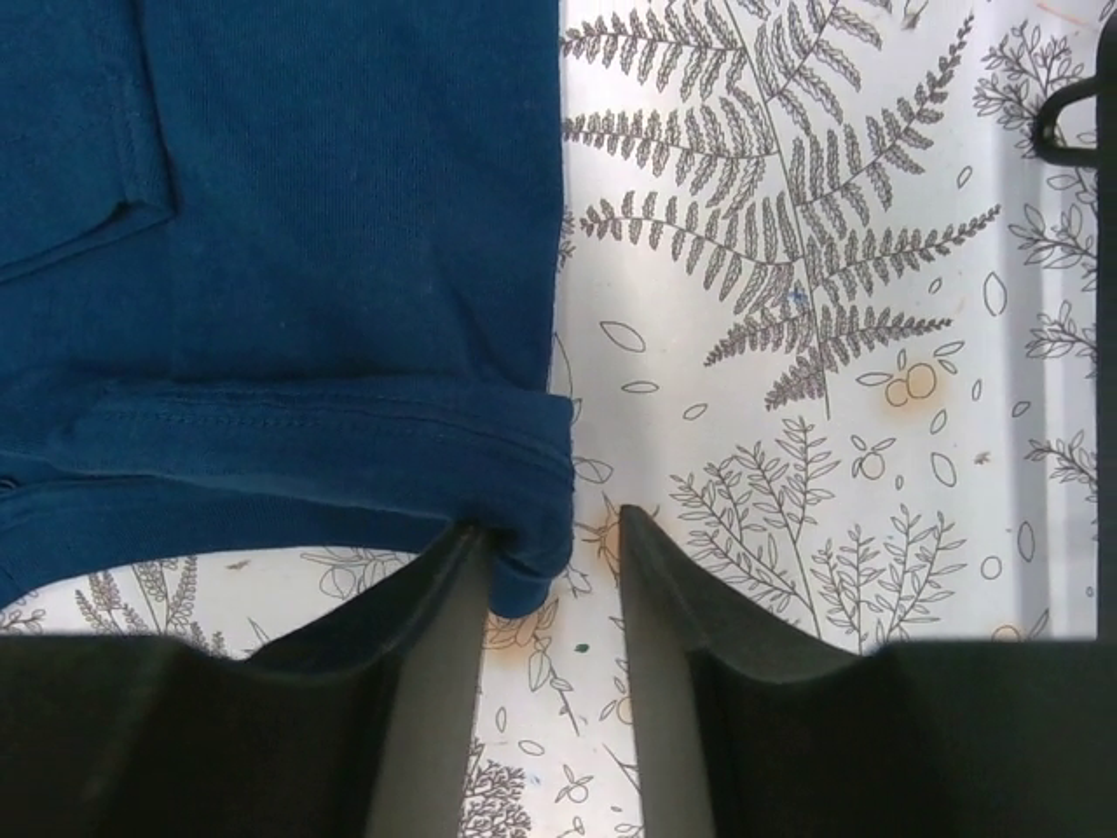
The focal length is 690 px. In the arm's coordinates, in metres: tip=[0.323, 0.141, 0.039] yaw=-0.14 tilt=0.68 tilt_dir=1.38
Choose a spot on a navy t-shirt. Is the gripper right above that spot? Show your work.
Navy t-shirt: pixel (281, 213)
Spot straight below the gripper: (552, 514)
Offset right in the picture ≈ -0.058 m
Offset up in the picture ≈ 0.065 m
Picture right, in the arm's axes = (cos(yaw), sin(yaw)) = (cos(-0.14), sin(-0.14)) = (0.990, -0.140)
Picture up, in the arm's axes = (-sin(yaw), cos(yaw)) = (0.140, 0.990)
Move = offset right × picture right + offset up × picture up = -0.058 × (0.990, -0.140) + 0.065 × (0.140, 0.990) = (-0.048, 0.072) m
Target = tip + move = (0.323, 0.141) + (-0.048, 0.072) = (0.275, 0.213) m
Length of the move = √((-0.048)² + 0.072²) = 0.087 m
Lined up (within 0.02 m)? 0.087 ≥ 0.02, so no
